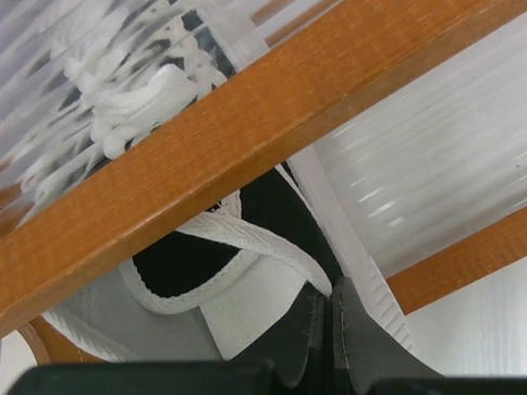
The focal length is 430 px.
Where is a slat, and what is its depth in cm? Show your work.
Position in the image: (257, 125)
Opposite edges: (227, 81), (278, 163)
Span in the image = sqrt((278 - 227)^2 + (163 - 81)^2) = 97 px
Actual span: about 2.0 cm
Distance from the camera = focal length * actual span / span in the image = 430 * 2.0 / 97 = 8.9 cm
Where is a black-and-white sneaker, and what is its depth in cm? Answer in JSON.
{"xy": [218, 299], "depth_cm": 16.9}
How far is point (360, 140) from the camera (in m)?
0.237
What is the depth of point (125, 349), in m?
0.142
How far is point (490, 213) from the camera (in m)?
0.209
